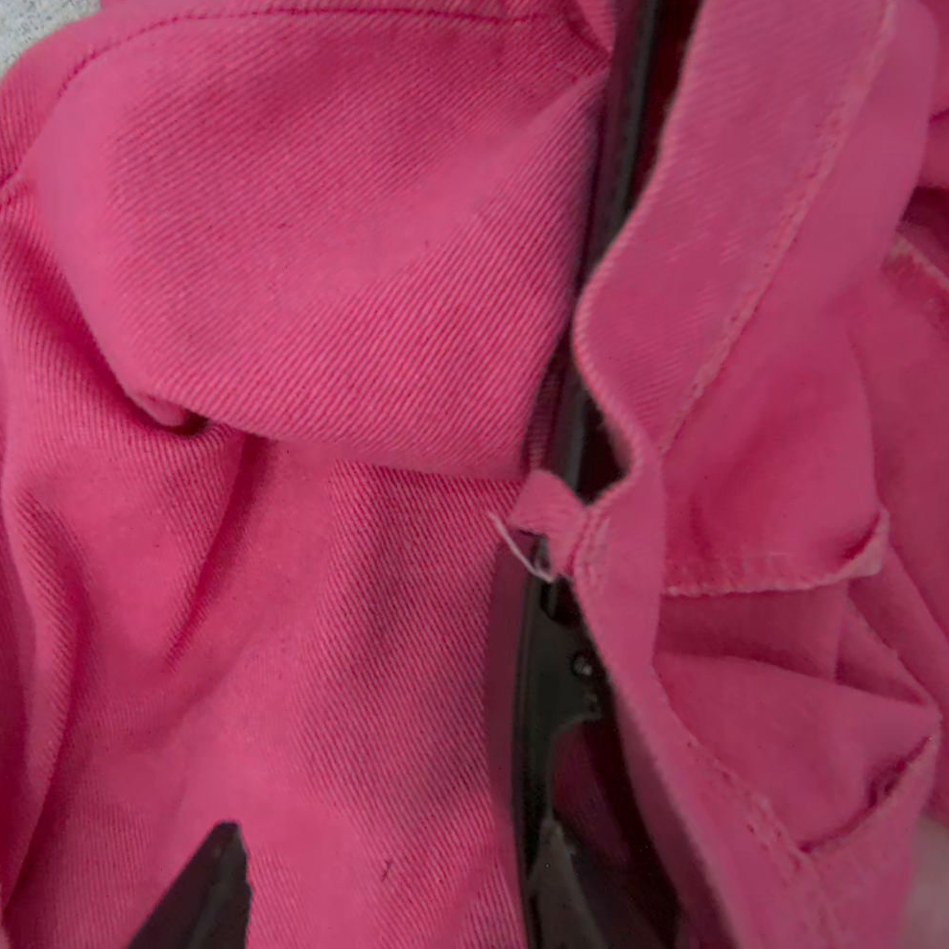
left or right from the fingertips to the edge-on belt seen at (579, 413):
right
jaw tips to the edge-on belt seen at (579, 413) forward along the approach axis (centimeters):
2.4
